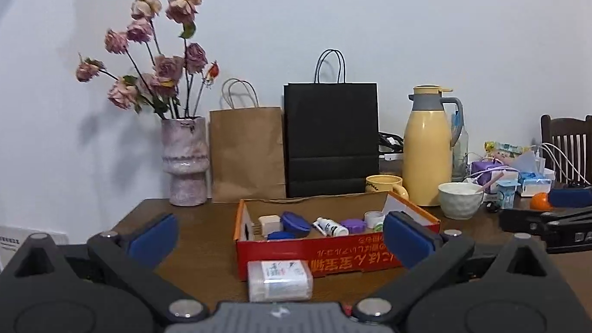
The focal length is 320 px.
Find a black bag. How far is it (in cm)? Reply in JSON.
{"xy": [331, 141], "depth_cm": 85.7}
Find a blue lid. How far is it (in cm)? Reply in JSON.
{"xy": [295, 223], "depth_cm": 61.2}
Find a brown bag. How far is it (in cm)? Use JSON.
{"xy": [246, 152], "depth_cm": 88.3}
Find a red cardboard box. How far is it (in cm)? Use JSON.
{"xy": [318, 253], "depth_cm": 44.5}
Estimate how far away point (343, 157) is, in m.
0.86
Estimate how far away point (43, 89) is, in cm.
87.3
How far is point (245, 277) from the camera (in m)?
0.44
